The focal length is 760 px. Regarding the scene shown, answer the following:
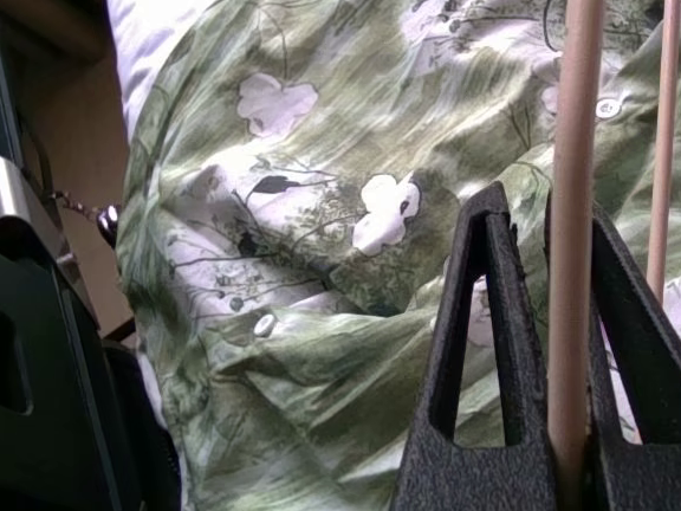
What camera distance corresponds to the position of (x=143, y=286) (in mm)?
472

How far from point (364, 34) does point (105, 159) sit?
121.0 cm

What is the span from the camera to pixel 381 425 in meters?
0.334

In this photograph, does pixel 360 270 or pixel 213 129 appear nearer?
pixel 360 270

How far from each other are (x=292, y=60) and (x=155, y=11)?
0.158 meters

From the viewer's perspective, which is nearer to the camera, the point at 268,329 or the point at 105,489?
the point at 268,329

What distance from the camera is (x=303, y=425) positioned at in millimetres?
351

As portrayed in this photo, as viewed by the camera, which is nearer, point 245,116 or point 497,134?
point 497,134

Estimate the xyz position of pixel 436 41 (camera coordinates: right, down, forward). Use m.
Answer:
(0.053, -0.116, 0.408)

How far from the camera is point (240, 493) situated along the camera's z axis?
384mm

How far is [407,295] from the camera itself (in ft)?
1.228

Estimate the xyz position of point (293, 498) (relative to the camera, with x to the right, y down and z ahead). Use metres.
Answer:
(-0.020, 0.113, 0.366)

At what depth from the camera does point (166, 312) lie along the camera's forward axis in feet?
1.499

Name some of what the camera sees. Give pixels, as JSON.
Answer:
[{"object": "hanger wire", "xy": [583, 24]}]

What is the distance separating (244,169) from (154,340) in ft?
0.399

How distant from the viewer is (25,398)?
43.6 cm

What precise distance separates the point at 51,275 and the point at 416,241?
281 millimetres

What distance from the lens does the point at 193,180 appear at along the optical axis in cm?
44.4
